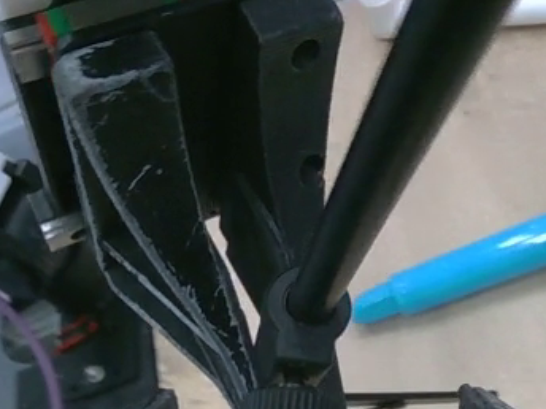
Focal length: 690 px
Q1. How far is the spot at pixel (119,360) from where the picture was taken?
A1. 555 millimeters

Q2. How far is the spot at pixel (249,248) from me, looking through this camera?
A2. 189 millimeters

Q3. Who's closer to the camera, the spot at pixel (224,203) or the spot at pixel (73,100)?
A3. the spot at pixel (73,100)

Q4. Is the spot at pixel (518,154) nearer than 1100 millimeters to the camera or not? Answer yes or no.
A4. yes

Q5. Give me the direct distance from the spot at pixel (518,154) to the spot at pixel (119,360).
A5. 354 millimeters

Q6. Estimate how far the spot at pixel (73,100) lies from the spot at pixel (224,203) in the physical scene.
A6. 68 millimeters

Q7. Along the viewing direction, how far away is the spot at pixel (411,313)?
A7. 473 millimeters

